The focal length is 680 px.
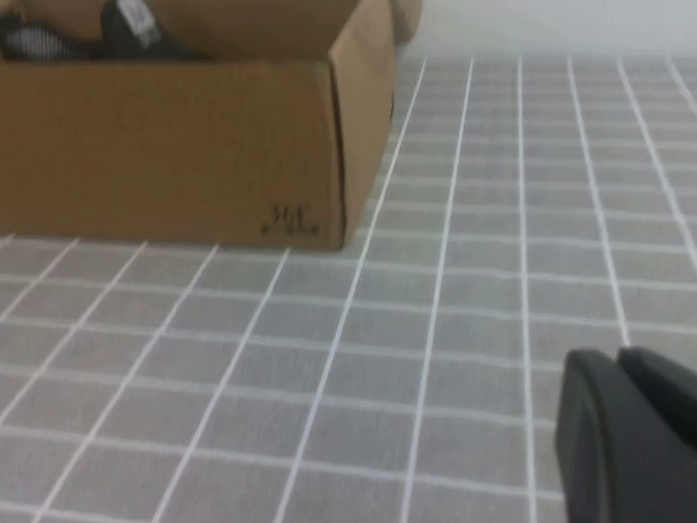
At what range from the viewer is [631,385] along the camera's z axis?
101 mm

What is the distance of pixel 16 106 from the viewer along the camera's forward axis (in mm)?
399

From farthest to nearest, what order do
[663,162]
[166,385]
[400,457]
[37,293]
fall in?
1. [663,162]
2. [37,293]
3. [166,385]
4. [400,457]

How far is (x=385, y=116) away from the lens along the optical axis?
20.93 inches

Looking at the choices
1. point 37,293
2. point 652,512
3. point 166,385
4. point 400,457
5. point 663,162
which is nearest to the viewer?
point 652,512

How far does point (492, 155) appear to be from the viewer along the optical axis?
1.770 feet

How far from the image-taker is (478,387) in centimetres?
32.4

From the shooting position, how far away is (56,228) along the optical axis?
457mm

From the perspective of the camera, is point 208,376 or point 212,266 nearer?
point 208,376

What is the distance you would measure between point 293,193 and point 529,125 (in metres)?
0.27

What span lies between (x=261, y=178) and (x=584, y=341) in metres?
0.20

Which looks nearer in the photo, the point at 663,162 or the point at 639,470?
the point at 639,470

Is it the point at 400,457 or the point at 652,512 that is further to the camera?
the point at 400,457

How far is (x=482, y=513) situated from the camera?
26.7 centimetres

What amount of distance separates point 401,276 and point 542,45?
1.429 feet

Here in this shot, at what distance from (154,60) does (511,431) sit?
387 millimetres

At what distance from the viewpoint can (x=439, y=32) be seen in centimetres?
73.7

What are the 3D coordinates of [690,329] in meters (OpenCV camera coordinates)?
(0.175, 0.035, 0.353)

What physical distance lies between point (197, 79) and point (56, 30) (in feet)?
0.92

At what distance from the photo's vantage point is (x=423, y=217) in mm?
464

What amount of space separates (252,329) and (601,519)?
309 millimetres

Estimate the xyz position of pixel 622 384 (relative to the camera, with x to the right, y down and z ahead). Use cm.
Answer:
(4.0, 1.8, 10.1)

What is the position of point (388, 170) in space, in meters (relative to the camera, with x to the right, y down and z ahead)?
(0.031, -0.070, 0.526)
